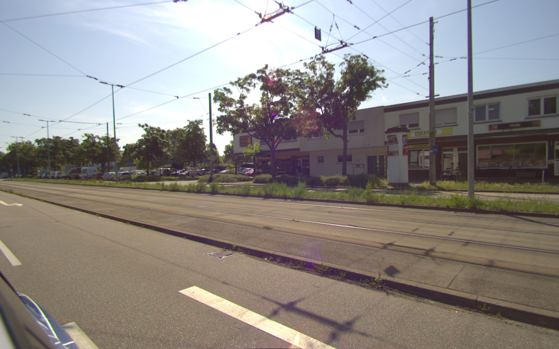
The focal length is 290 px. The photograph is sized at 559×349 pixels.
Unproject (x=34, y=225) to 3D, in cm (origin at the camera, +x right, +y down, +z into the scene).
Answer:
(-736, 154, 889)

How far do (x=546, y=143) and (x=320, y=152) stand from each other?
2053cm

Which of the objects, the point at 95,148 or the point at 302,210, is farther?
the point at 95,148

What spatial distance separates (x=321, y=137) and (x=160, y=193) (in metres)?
18.8

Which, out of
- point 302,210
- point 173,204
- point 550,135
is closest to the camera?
point 302,210

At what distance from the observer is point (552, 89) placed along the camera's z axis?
20.2 metres

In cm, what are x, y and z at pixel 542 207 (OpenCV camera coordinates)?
(747, 93, 812)

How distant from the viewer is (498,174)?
23.8m

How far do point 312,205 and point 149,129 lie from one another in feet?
144

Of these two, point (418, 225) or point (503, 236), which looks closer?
point (503, 236)

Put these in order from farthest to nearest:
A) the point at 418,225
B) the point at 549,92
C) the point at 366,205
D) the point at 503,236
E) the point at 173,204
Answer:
the point at 549,92 > the point at 173,204 > the point at 366,205 > the point at 418,225 > the point at 503,236

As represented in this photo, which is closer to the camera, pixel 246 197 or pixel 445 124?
pixel 246 197

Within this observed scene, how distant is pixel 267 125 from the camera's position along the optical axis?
30.9 metres

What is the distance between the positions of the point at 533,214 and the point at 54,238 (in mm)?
12389

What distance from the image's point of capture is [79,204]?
14338mm

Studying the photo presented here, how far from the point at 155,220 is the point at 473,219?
909 centimetres

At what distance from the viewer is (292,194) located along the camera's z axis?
1368cm

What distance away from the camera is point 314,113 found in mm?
22580

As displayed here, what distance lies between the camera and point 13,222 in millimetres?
9497

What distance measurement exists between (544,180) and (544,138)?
5474 millimetres

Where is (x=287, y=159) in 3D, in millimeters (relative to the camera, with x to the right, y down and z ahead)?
(1611, -1834, 38505)

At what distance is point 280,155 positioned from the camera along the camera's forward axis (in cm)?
3919

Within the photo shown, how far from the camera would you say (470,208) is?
8.88m
